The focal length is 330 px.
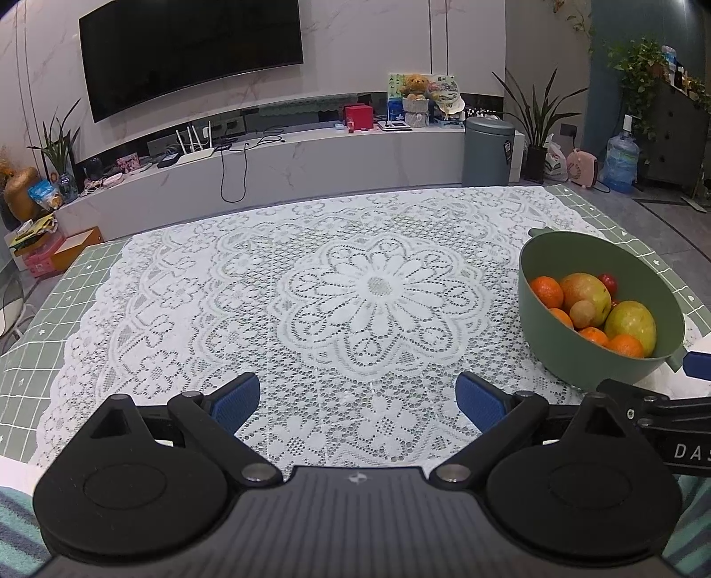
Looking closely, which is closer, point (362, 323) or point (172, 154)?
point (362, 323)

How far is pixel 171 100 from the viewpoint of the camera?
1.342 m

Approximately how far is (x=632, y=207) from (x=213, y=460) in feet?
8.070

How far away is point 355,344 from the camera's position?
0.328 meters

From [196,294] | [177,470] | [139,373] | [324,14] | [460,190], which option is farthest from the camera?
[324,14]

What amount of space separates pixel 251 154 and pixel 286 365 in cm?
141.1

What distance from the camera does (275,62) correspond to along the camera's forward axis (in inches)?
50.81

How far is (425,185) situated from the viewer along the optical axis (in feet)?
5.480

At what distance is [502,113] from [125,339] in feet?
7.113

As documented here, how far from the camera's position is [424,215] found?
0.534 metres

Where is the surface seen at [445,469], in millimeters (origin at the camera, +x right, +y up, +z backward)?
(19, -38, -64)

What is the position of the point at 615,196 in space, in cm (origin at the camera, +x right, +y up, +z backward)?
(176.9, 68.4, -167.0)

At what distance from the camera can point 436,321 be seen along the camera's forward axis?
1.136 feet

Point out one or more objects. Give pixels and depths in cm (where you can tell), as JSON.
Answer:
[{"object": "white lace tablecloth", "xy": [373, 289]}, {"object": "bowl", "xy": [574, 356], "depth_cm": 22.2}, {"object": "green checked table", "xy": [55, 331]}]

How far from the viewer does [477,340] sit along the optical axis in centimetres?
32.1

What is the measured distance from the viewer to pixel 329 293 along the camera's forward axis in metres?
0.392

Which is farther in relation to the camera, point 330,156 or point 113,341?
point 330,156

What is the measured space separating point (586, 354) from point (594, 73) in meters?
2.542
